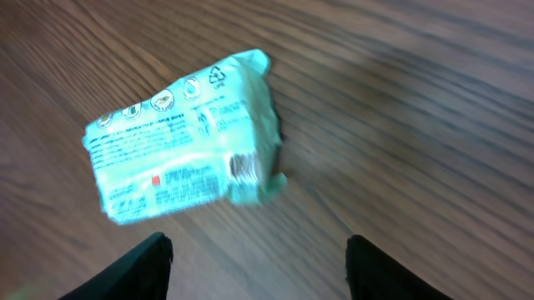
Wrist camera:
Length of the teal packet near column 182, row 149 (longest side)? Maybe 11.1 centimeters.
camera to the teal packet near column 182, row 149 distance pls Depth: 14.5 centimeters.
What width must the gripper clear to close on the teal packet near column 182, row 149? It measures about 6.6 centimeters.
